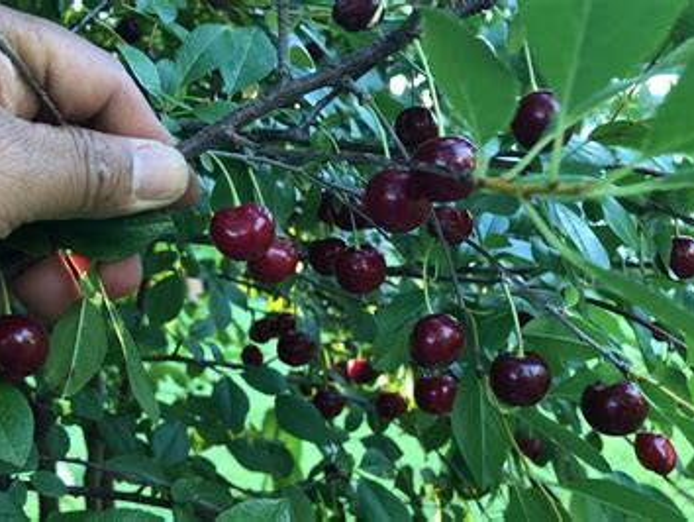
the cherry at (14, 346) depth estimate: 53 cm
the serrated leaf at (77, 348) distance from lens: 54 cm
viewer distance to pixel (38, 57): 60 cm
pixel (677, 138) depth from viewpoint: 37 cm
true distance the cherry at (14, 346) to pixel (104, 240): 5 cm
farther item, pixel (614, 20) vs pixel (104, 240): Pixel (104, 240)
point-to-point distance the serrated leaf at (77, 348)–pixel (38, 57): 12 cm
measured distance pixel (614, 20) to pixel (677, 138): 3 cm
